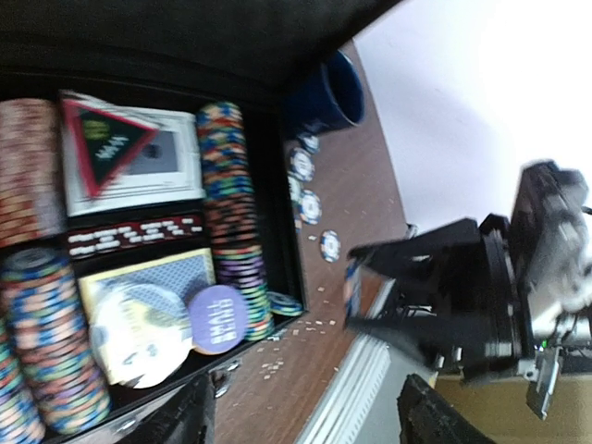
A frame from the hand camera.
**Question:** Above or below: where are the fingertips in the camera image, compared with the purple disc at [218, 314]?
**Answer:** Below

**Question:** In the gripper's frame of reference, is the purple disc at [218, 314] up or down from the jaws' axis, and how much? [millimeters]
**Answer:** 46 millimeters down

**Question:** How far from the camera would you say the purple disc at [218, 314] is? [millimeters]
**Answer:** Approximately 197 millimeters

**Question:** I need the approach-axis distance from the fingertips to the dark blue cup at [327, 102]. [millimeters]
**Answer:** Approximately 224 millimeters

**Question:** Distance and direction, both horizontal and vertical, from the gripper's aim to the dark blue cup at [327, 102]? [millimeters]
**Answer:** 17 millimeters to the right / 83 millimeters up

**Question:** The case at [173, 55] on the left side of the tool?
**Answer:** Yes

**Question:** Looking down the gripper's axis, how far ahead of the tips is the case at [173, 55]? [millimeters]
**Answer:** Approximately 146 millimeters

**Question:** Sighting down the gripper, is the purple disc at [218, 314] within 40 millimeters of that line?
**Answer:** No

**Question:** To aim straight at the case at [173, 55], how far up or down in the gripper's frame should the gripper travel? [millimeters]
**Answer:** 123 millimeters up

